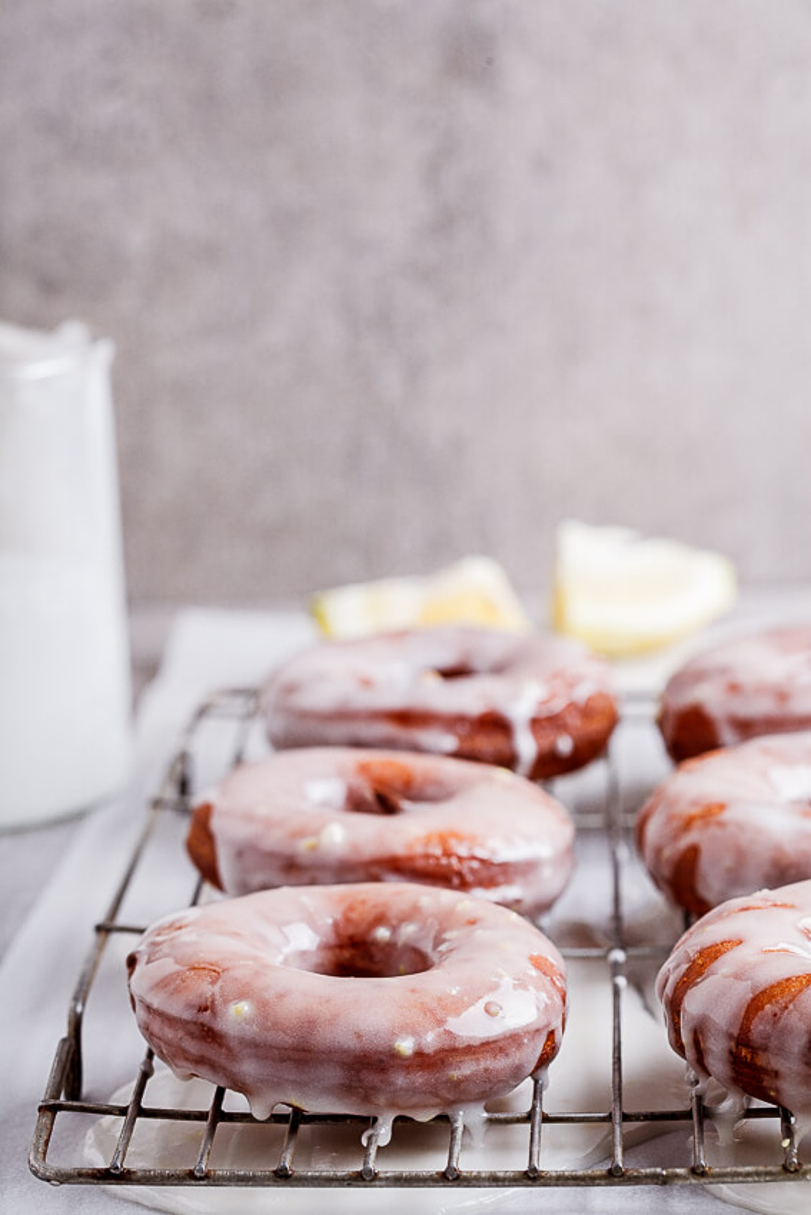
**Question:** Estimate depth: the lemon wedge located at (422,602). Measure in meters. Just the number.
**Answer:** 0.693

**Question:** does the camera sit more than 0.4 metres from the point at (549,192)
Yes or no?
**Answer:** Yes.

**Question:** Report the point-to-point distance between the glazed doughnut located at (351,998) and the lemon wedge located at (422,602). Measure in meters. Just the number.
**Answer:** 0.288

